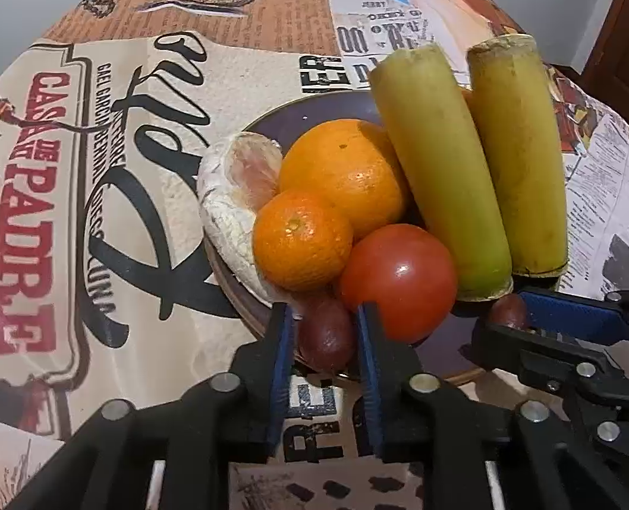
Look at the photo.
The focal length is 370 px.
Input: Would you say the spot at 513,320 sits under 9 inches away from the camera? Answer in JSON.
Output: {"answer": true}
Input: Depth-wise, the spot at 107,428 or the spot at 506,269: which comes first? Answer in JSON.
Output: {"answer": "spot at 107,428"}
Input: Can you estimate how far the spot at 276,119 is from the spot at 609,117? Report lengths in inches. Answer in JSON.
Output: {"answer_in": 14.1}
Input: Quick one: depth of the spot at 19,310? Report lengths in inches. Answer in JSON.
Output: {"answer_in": 5.4}
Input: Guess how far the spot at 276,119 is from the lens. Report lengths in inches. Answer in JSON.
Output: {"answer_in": 8.5}
